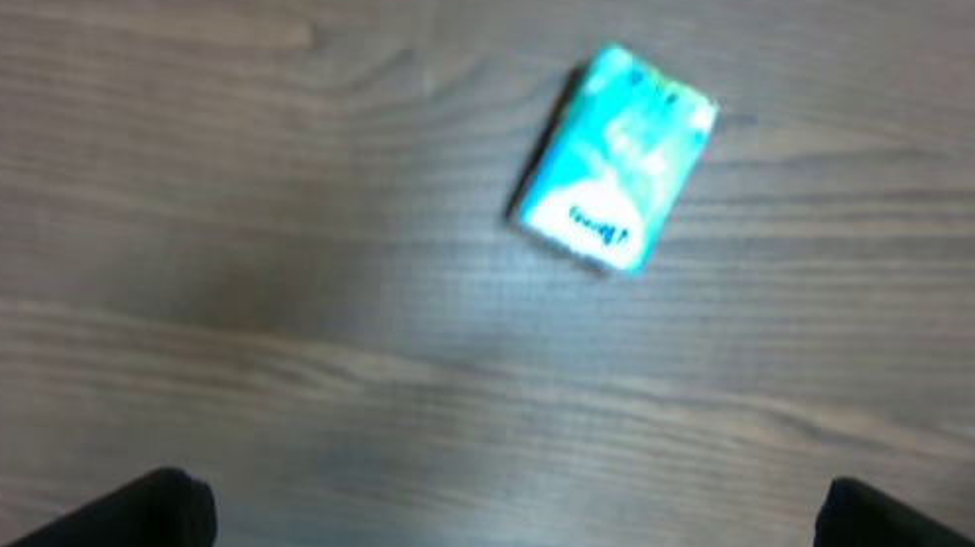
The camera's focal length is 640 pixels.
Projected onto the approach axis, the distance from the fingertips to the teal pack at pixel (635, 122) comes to 167 mm.
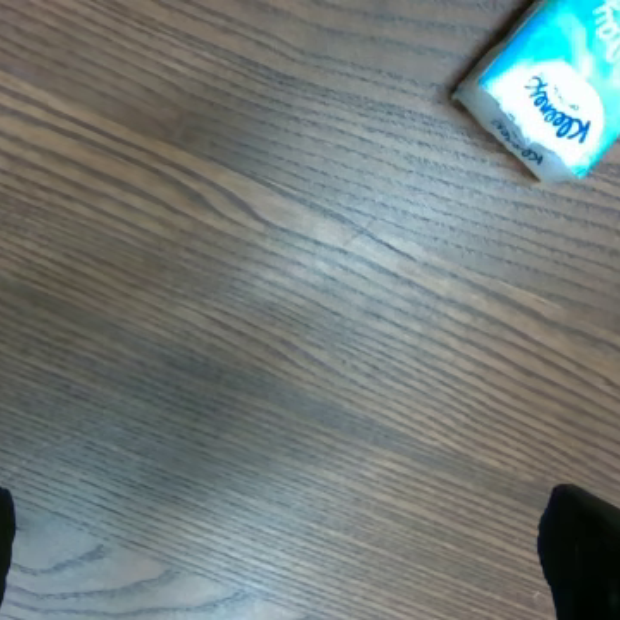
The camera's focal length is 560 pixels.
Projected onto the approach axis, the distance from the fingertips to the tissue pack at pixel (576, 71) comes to 133 mm.
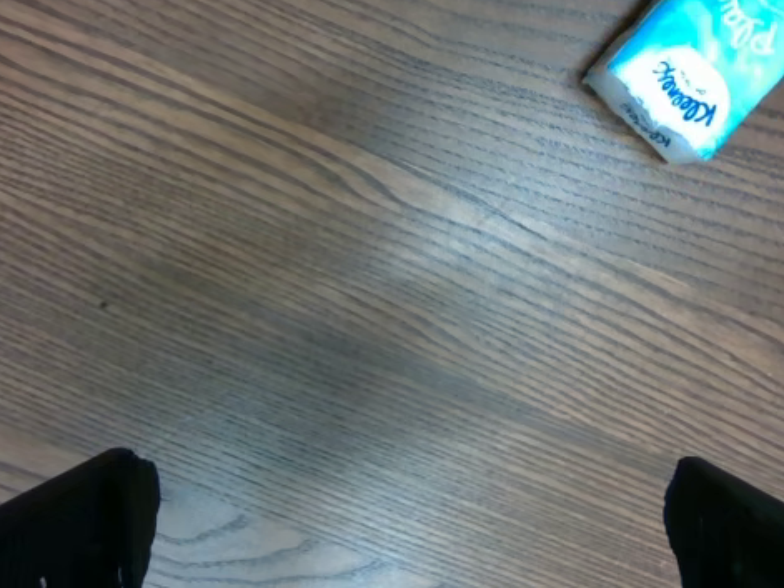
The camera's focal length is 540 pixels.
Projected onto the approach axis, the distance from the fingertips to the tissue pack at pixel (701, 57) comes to 133 mm.
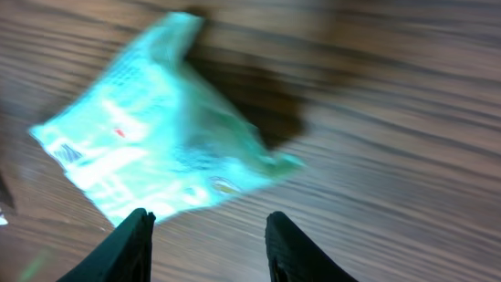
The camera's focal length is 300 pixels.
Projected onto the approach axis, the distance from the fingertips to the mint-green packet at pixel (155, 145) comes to 26 mm.
